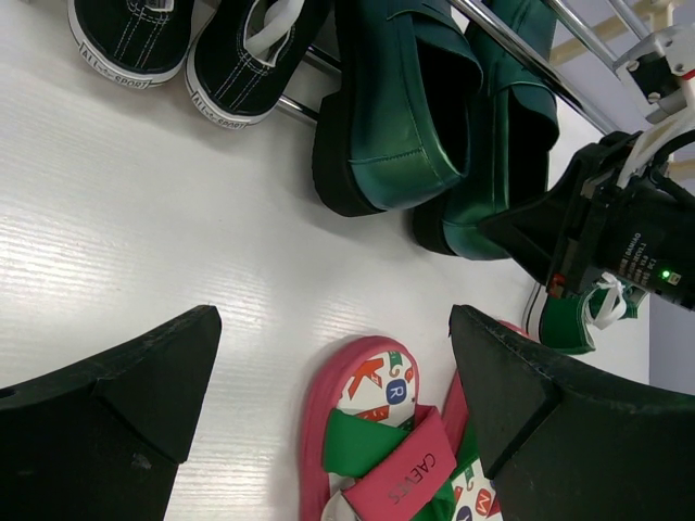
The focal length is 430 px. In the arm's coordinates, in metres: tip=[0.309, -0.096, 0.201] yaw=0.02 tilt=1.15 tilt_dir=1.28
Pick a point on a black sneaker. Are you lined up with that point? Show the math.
Black sneaker: pixel (134, 40)
Spot straight below the gripper: (192, 326)
Gap right in the picture ≈ -0.061 m
Gap up in the picture ≈ 0.149 m
Picture right, in the arm's axes = (cos(yaw), sin(yaw)) = (cos(0.02), sin(0.02)) = (1.000, 0.020)
Picture up, in the arm's axes = (-sin(yaw), cos(yaw)) = (-0.020, 1.000)
Move = gap right × picture right + gap up × picture up = -0.061 × (1.000, 0.020) + 0.149 × (-0.020, 1.000) = (-0.064, 0.148) m
Target = tip + move = (0.309, -0.096) + (-0.064, 0.148) = (0.245, 0.052) m
Distance to move = √((-0.064)² + 0.148²) = 0.161 m
Lined up (within 0.02 m)? 0.161 ≥ 0.02, so no
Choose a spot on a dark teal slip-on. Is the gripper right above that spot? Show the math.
Dark teal slip-on: pixel (392, 132)
Spot straight below the gripper: (192, 326)
Gap right in the picture ≈ 0.096 m
Gap up in the picture ≈ 0.127 m
Picture right, in the arm's axes = (cos(yaw), sin(yaw)) = (cos(0.02), sin(0.02)) = (1.000, 0.020)
Picture up, in the arm's axes = (-sin(yaw), cos(yaw)) = (-0.020, 1.000)
Move = gap right × picture right + gap up × picture up = 0.096 × (1.000, 0.020) + 0.127 × (-0.020, 1.000) = (0.093, 0.129) m
Target = tip + move = (0.309, -0.096) + (0.093, 0.129) = (0.402, 0.033) m
Distance to move = √(0.093² + 0.129²) = 0.159 m
Lined up (within 0.02 m)? 0.159 ≥ 0.02, so no
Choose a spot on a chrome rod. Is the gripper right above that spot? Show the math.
Chrome rod: pixel (485, 18)
Spot straight below the gripper: (192, 326)
Gap right in the picture ≈ 0.096 m
Gap up in the picture ≈ 0.160 m
Picture right, in the arm's axes = (cos(yaw), sin(yaw)) = (cos(0.02), sin(0.02)) = (1.000, 0.020)
Picture up, in the arm's axes = (-sin(yaw), cos(yaw)) = (-0.020, 1.000)
Move = gap right × picture right + gap up × picture up = 0.096 × (1.000, 0.020) + 0.160 × (-0.020, 1.000) = (0.093, 0.162) m
Target = tip + move = (0.309, -0.096) + (0.093, 0.162) = (0.402, 0.066) m
Distance to move = √(0.093² + 0.162²) = 0.187 m
Lined up (within 0.02 m)? 0.187 ≥ 0.02, so no
